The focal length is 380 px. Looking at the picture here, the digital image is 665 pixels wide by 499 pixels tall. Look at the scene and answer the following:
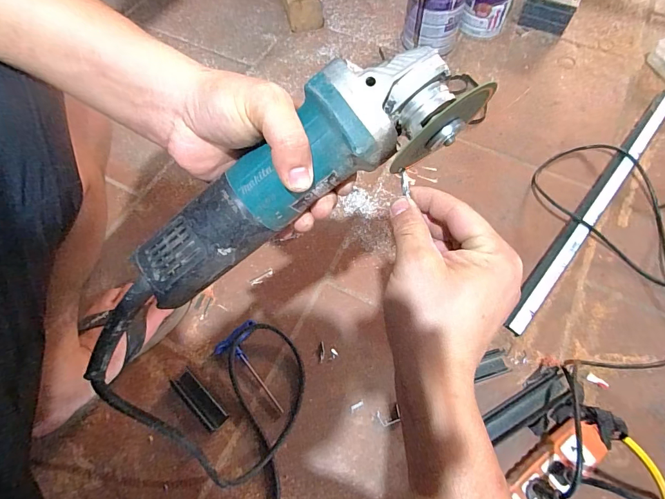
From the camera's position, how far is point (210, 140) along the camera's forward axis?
0.262 m

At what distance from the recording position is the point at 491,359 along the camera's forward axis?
1.953ft

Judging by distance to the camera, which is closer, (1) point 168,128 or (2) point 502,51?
(1) point 168,128

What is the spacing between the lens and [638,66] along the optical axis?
840 mm

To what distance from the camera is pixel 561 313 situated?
62.2cm

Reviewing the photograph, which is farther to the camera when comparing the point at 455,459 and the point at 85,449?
the point at 85,449

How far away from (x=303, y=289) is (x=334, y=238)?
112 millimetres

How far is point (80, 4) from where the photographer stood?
0.810 ft

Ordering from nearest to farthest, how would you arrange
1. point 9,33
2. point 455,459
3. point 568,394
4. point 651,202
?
point 455,459 < point 9,33 < point 568,394 < point 651,202

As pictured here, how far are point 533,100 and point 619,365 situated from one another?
0.553 metres

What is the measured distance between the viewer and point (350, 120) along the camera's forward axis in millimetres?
241

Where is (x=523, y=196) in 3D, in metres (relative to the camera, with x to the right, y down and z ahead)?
(0.372, -0.104, 0.719)

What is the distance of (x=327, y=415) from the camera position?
0.572 m

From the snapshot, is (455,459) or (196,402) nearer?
(455,459)

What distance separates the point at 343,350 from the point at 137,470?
33.3 cm

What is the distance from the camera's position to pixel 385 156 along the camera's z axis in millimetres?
261

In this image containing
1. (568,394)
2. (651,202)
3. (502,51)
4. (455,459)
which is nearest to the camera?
(455,459)

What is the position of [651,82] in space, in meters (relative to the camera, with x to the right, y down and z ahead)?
(0.721, -0.378, 0.815)

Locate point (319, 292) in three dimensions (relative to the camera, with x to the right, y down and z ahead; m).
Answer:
(-0.022, 0.073, 0.650)

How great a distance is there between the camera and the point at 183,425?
576 mm

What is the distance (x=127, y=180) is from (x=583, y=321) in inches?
34.42

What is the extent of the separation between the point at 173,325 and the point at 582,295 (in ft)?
2.257

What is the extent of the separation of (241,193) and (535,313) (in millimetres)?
540
